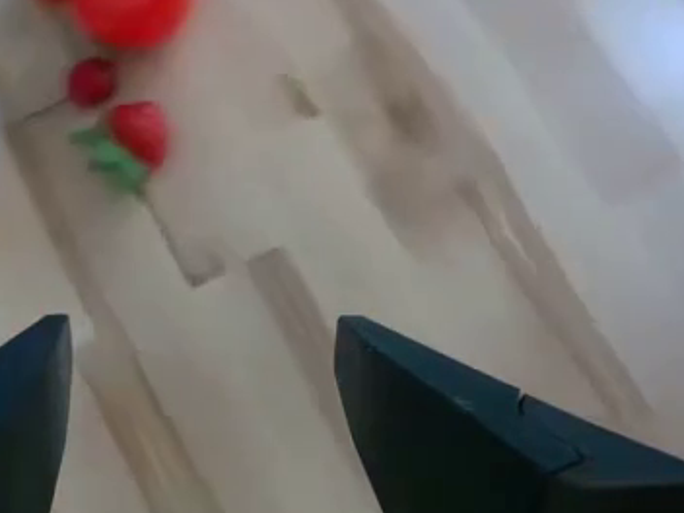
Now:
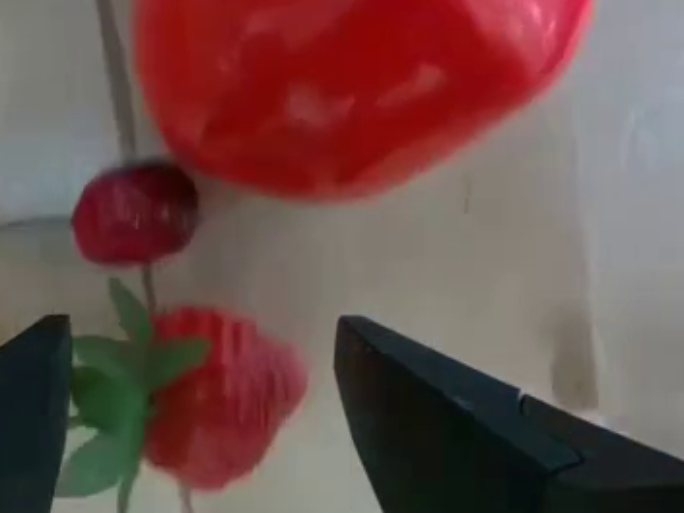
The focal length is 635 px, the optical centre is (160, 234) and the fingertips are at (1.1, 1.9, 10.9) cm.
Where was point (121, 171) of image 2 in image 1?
[81, 61]
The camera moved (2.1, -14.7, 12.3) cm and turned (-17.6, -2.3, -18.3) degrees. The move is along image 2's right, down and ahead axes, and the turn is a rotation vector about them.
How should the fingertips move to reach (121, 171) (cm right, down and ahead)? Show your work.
Same point in image 1: (81, 61)
Lens distortion: small
Corrected for the turn = (81, 61) rotated by (17.6, 2.3, 18.3) degrees = (198, -187)
Parallax in y = -187 − 171 = -358 px
Pixels from centre = -187 − 234 = -421 px
Depth = (focal length × move down − pixels from centre × move ahead) ÷ parallax = (635 × (-14.7) − (-421) × 12.3) ÷ (-358) = (-9334.5 − (-5178.3)) ÷ (-358) = -4156.2 ÷ (-358) = 11.6 cm
Right of the camera = (x − centre x) × depth ÷ focal length = (121 − 160) × 11.6 ÷ 635 = -0.7 cm
Down from the camera = (y − centre y) × depth ÷ focal length = (171 − 234) × 11.6 ÷ 635 = -1.2 cm
Offset = (right, down, depth) − fingertips = (-0.7, -1.2, 11.6) − (1.1, 1.9, 10.9) = (-1.8, -3.1, 0.7) cm
Between the fingers? no
